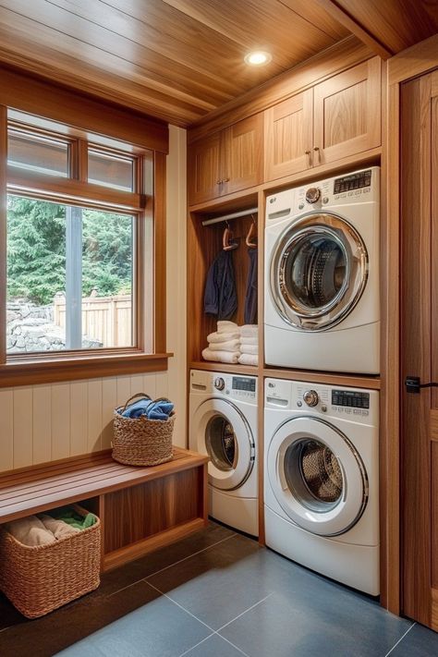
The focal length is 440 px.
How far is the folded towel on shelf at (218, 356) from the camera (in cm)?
276.2
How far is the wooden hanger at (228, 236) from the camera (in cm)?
292.8
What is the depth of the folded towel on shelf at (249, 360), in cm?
259.4
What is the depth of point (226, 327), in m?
2.895
